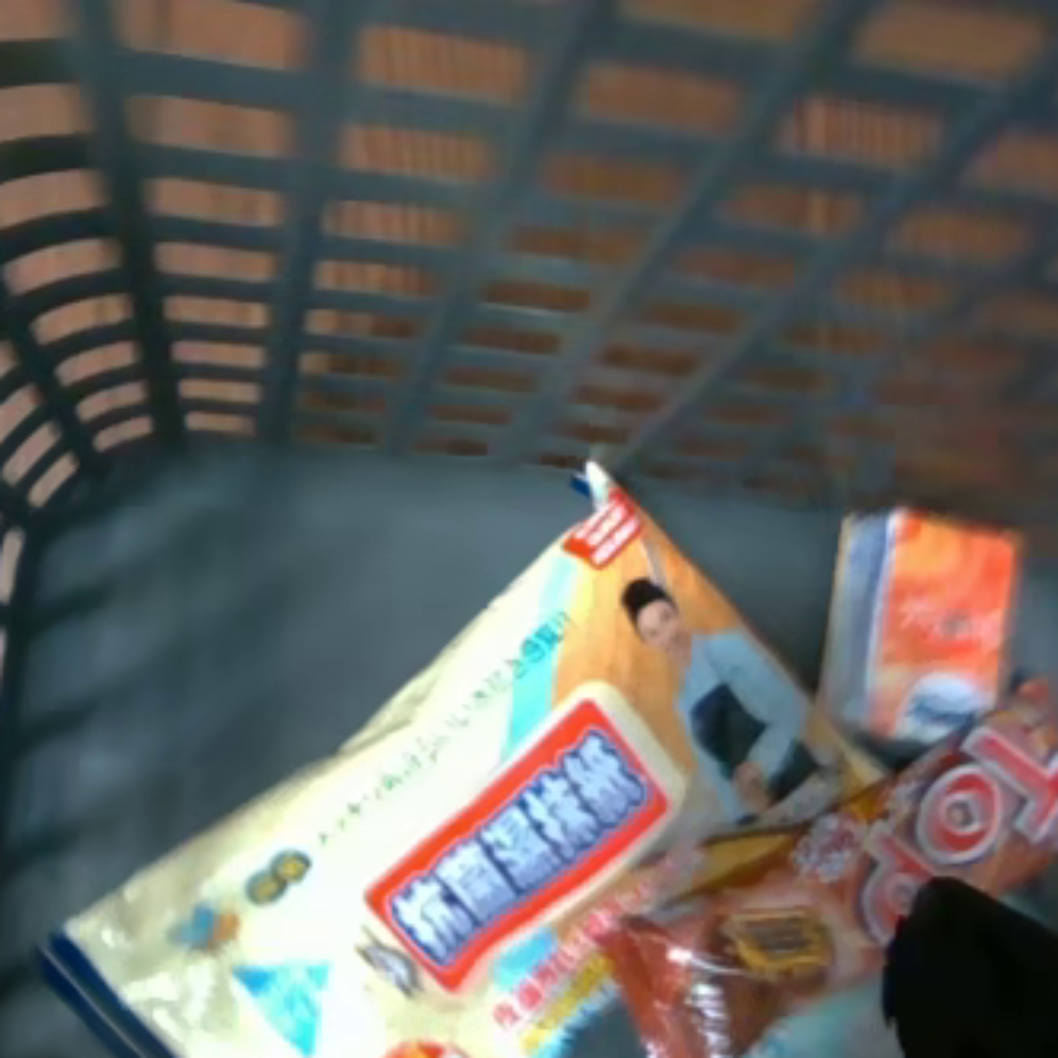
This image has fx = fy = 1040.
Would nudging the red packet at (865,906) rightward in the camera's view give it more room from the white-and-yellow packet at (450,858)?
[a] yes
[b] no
a
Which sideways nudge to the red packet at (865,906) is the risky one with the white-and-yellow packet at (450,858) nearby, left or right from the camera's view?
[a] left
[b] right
a
